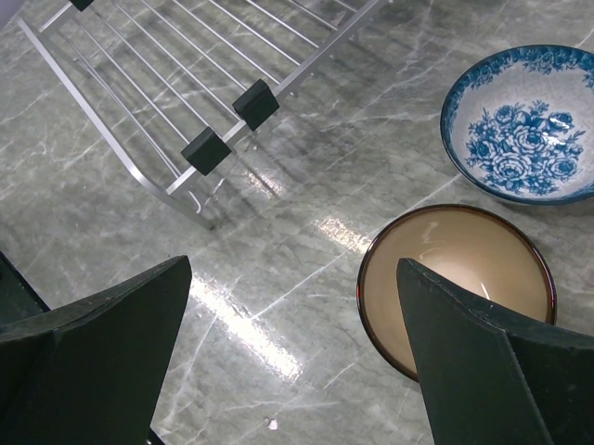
> Compared with the blue-patterned bowl at (518, 111), is the gripper farther left?
yes
> In this wrist camera shot, should the tan bowl at (471, 246) be moved to the right or to the left to line up with the gripper?
left
> To reach the blue-patterned bowl at (518, 111) in this image, which way should the tan bowl at (471, 246) go vertically?
up
